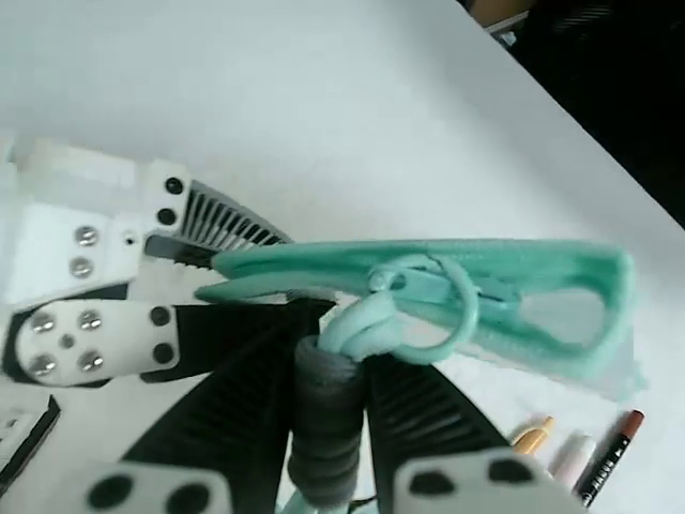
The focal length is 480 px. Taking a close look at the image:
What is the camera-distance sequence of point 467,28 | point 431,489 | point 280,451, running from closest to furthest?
point 431,489 → point 280,451 → point 467,28

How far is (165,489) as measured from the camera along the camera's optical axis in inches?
2.80

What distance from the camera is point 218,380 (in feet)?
0.336

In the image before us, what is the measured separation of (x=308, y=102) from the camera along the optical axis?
1.322ft

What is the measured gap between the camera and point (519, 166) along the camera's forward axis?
431mm

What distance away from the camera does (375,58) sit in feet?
1.444

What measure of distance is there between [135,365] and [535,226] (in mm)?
349

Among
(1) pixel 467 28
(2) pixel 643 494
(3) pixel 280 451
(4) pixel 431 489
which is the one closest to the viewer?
(4) pixel 431 489

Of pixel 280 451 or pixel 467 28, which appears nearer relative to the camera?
pixel 280 451

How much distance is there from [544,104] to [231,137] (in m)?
0.301

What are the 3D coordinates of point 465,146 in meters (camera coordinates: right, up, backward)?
(0.099, 0.098, -0.426)

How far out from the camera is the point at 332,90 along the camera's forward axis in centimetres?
41.4

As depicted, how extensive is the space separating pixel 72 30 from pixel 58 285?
33.1 cm

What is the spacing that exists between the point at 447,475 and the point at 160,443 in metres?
0.049

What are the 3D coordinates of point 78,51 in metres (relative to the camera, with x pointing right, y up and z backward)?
(-0.208, 0.156, -0.368)

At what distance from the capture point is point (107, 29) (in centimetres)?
38.2

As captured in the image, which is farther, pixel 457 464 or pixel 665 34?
pixel 665 34

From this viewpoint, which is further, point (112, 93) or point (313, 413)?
point (112, 93)

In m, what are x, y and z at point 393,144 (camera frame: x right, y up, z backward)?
(0.034, 0.096, -0.407)

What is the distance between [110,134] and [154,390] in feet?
0.611

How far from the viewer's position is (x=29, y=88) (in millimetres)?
346

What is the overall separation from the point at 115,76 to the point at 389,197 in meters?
0.228

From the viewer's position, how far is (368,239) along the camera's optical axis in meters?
0.366
